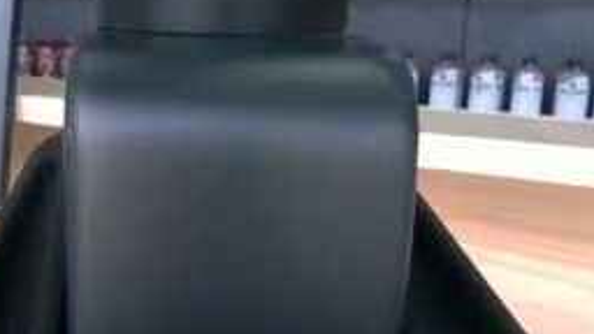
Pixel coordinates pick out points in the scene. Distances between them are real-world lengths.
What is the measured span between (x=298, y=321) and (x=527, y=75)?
1.754 m

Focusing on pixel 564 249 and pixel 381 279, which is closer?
pixel 381 279

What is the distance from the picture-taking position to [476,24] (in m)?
1.860

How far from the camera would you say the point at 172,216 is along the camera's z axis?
7.6cm

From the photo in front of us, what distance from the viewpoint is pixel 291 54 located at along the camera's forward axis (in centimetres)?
7.7

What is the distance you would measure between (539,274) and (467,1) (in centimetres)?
145.4

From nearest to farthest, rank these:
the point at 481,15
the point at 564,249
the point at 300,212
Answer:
the point at 300,212
the point at 564,249
the point at 481,15

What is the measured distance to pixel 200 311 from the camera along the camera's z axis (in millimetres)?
77

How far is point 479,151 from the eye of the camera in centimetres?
41.2

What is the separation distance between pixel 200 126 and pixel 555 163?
1.172 feet

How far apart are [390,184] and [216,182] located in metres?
0.017

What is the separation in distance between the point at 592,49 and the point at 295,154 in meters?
1.850

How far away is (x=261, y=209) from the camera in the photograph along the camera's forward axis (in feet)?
0.241

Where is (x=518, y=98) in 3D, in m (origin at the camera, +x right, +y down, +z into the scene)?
(0.459, -0.145, 1.739)

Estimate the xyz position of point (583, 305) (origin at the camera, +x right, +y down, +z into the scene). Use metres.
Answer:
(0.169, 0.084, 0.497)

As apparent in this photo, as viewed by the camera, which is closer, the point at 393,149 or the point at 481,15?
the point at 393,149

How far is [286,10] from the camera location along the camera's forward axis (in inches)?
3.27

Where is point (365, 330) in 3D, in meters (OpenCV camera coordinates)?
(0.007, 0.017, 0.079)

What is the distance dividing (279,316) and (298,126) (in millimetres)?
19

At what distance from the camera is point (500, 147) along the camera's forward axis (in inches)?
16.11

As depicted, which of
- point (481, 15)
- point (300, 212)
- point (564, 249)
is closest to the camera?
point (300, 212)

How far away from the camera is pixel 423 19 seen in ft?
6.185

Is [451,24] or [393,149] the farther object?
[451,24]
